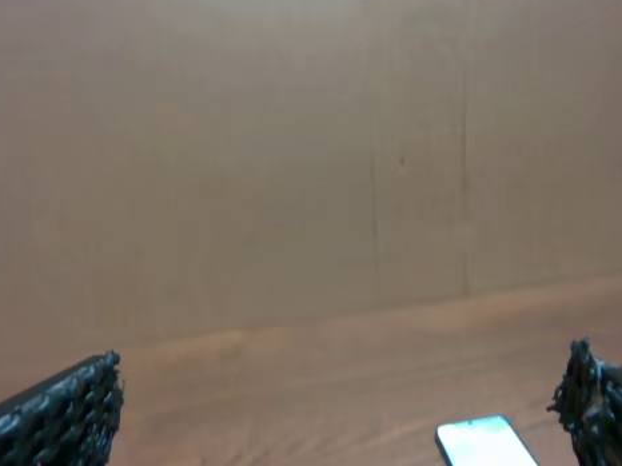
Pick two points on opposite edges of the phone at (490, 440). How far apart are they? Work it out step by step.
Physical size: about 7.9 cm
Edges: (437, 440), (521, 440)
Apparent size = 521 - 437 = 84 px
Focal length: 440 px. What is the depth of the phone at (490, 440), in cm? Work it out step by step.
Depth = focal length * physical size / apparent size = 440 * 7.9 / 84 = 41.4 cm
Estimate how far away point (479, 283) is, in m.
0.720
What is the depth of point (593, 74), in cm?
65.2
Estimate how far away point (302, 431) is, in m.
0.461
